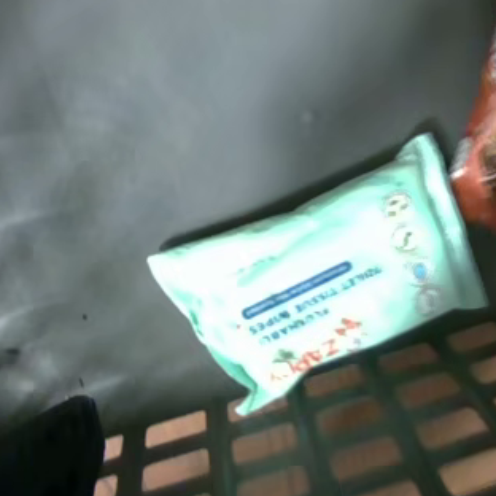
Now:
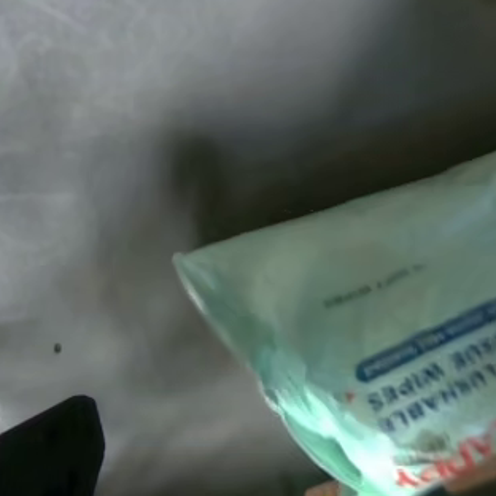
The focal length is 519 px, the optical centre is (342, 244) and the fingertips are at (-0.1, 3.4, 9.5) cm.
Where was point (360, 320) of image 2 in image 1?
[242, 286]
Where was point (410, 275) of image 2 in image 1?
[269, 262]
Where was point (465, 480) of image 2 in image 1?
[317, 387]
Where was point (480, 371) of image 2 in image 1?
[312, 314]
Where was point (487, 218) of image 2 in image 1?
[309, 231]
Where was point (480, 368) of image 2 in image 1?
[312, 312]
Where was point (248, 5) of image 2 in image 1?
[185, 136]
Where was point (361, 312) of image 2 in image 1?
[243, 282]
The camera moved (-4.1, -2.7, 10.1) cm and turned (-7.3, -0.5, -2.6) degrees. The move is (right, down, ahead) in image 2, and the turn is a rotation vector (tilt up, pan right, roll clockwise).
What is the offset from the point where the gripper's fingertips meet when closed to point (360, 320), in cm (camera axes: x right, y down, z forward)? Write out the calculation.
Match in image 1: (242, 286)
Lens distortion: small
With the camera's turn undone = (242, 286) rotated by (7.3, 0.5, 2.6) degrees = (247, 215)
Shift in x = 247 - 360 = -113 px
Pixels from centre = 247 - 342 = -95 px
Depth = (focal length · move right - pixels from centre · move ahead) / shift = (519 · (-4.1) - (-95) · 10.1) / (-113) = (-2127.9 - (-959.5)) / (-113) = -1168.4 / (-113) = 10.3 cm
Right of the camera = (x - centre x) · depth / focal length = (360 - 342) · 10.3 / 519 = 0.4 cm
Down from the camera = (y - centre y) · depth / focal length = (320 - 244) · 10.3 / 519 = 1.5 cm
From the fingertips = (right, down, depth) - fingertips = (0.4, 1.5, 10.3) - (-0.1, 3.4, 9.5) = (0.5, -1.9, 0.8) cm
Is that point where the fingertips would close? no
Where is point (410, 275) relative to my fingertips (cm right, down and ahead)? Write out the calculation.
Match in image 1: (269, 262)
Lens distortion: small
With the camera's turn undone = (269, 262) rotated by (7.3, 0.5, 2.6) degrees = (274, 193)
Shift in x = 274 - 410 = -136 px
Pixels from centre = 274 - 342 = -68 px
Depth = (focal length · move right - pixels from centre · move ahead) / shift = (519 · (-4.1) - (-68) · 10.1) / (-136) = (-2127.9 - (-686.8)) / (-136) = -1441.1 / (-136) = 10.6 cm
Right of the camera = (x - centre x) · depth / focal length = (410 - 342) · 10.6 / 519 = 1.4 cm
Down from the camera = (y - centre y) · depth / focal length = (275 - 244) · 10.6 / 519 = 0.6 cm
From the fingertips = (right, down, depth) - fingertips = (1.4, 0.6, 10.6) - (-0.1, 3.4, 9.5) = (1.5, -2.8, 1.1) cm
Is that point where the fingertips would close? no
